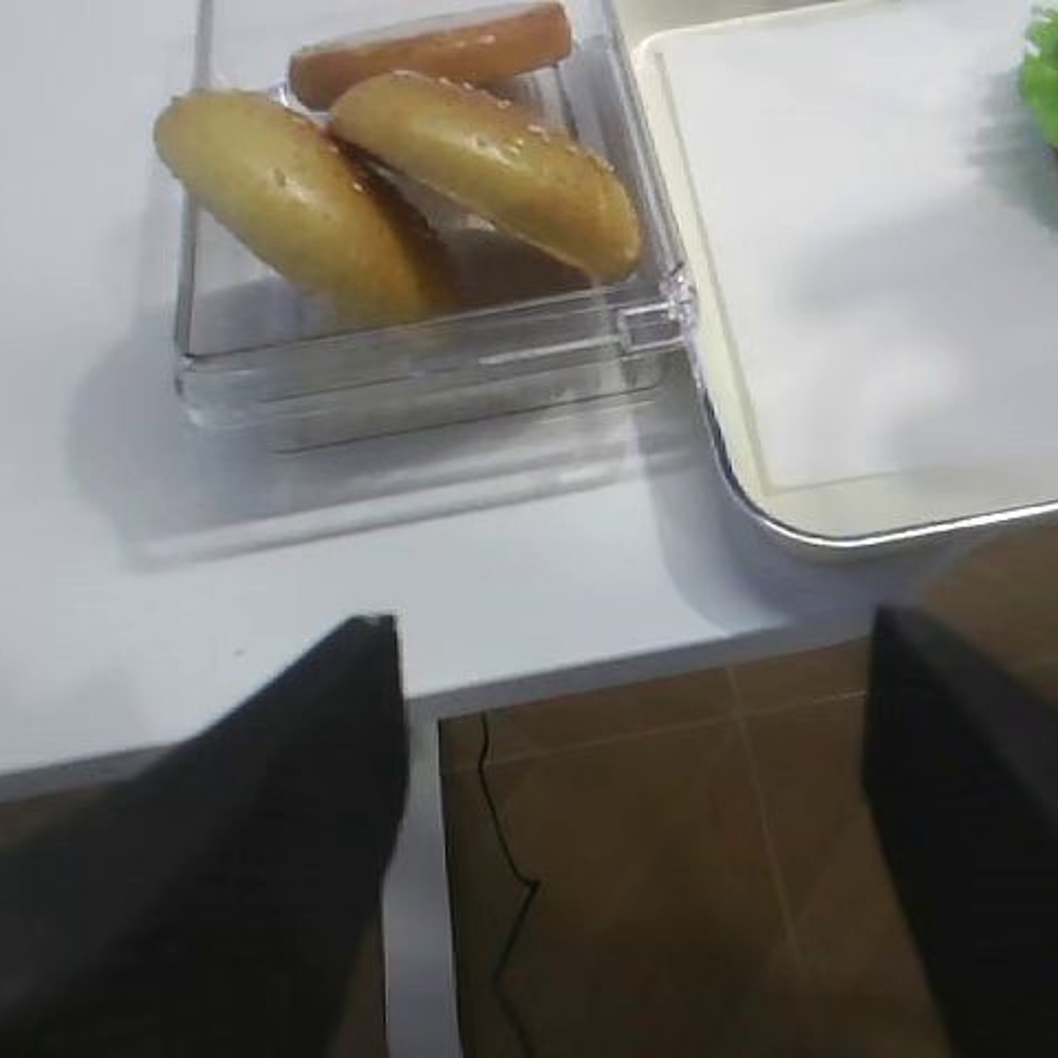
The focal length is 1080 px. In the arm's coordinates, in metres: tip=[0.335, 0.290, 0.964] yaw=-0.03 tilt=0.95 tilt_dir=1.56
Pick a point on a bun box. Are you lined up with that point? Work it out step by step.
Bun box: at (433, 331)
Spot straight below the gripper: (645, 959)
Gap right in the image ≈ -0.051 m
Gap up in the image ≈ 0.145 m
Image right, in the arm's axes = (cos(yaw), sin(yaw)) = (cos(-0.03), sin(-0.03)) = (1.000, -0.030)
Image up, in the arm's axes = (-sin(yaw), cos(yaw)) = (0.030, 1.000)
Move = gap right × image right + gap up × image up = -0.051 × (1.000, -0.030) + 0.145 × (0.030, 1.000) = (-0.047, 0.147) m
Goal = tip + move = (0.335, 0.290) + (-0.047, 0.147) = (0.288, 0.437) m
Distance to move = √((-0.047)² + 0.147²) = 0.154 m
Lined up (within 0.02 m)? 0.154 ≥ 0.02, so no
